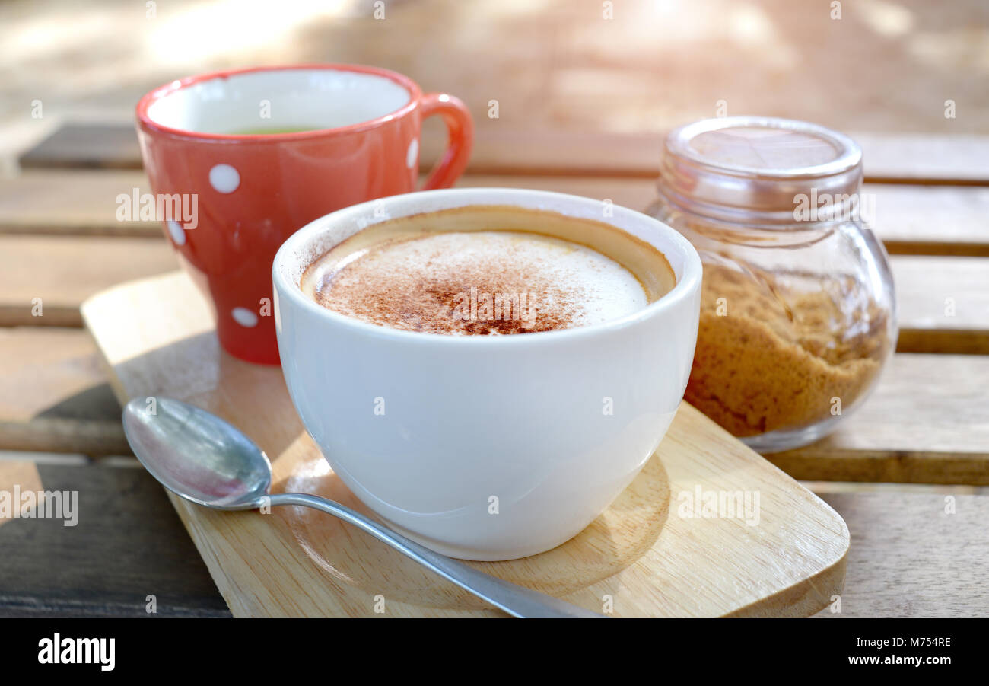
Depth estimate for the glass jar lid, please.
A) 35 cm B) 16 cm
=> A)
What's the depth of the red polka dot mug in this frame?
A) 17 cm B) 78 cm C) 37 cm
=> C)
Checking: how far is the white ceramic cup from my camera right now?
A) 29 cm B) 103 cm C) 54 cm D) 194 cm
=> A)
what depth is the glass jar at
A) 74 cm B) 37 cm C) 18 cm D) 149 cm
=> B)
Give me the direct distance from the white ceramic cup seen at (485, 393) to the red polka dot mug seen at (280, 168).
A) 6 cm B) 11 cm
=> B)
